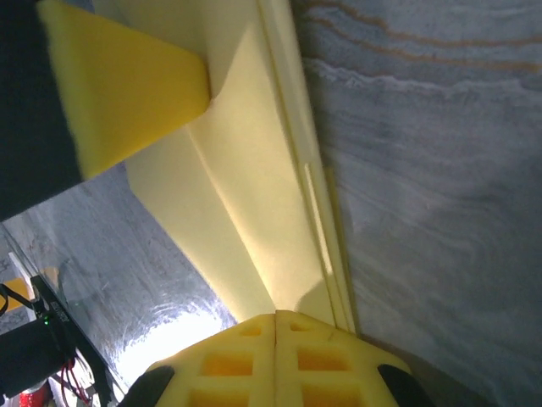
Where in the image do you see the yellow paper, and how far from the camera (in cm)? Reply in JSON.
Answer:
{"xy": [255, 213], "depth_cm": 9.2}

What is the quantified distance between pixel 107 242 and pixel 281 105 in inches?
6.31

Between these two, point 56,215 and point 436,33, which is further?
point 56,215

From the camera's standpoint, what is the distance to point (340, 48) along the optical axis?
0.213ft

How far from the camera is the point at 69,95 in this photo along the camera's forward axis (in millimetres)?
66

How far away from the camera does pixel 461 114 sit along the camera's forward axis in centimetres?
5.4

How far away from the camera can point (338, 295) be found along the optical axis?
0.079m

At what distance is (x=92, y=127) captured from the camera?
0.228 feet

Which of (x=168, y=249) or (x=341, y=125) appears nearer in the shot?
(x=341, y=125)

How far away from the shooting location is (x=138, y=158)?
0.136m

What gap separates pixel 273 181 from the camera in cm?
8.3

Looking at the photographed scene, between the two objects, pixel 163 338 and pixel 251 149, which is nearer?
pixel 251 149

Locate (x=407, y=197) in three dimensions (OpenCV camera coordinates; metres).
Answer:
(0.026, -0.001, 0.064)

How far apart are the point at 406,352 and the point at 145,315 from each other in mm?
153

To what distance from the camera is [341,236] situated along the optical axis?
0.253 feet

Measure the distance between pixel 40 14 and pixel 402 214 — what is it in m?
0.078

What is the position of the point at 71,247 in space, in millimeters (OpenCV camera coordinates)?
(-158, 34, 259)

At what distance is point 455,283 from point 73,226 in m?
0.251
